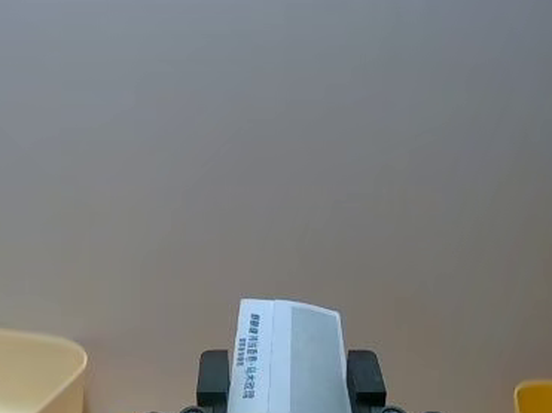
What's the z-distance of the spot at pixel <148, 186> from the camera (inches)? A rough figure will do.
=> 17in
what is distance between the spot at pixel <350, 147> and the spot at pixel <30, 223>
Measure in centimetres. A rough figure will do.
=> 26cm
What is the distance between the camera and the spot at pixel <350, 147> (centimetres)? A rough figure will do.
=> 41cm
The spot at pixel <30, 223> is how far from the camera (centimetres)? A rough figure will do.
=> 47cm
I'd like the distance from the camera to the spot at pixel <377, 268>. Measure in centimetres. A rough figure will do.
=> 42cm
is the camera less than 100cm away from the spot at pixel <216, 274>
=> Yes
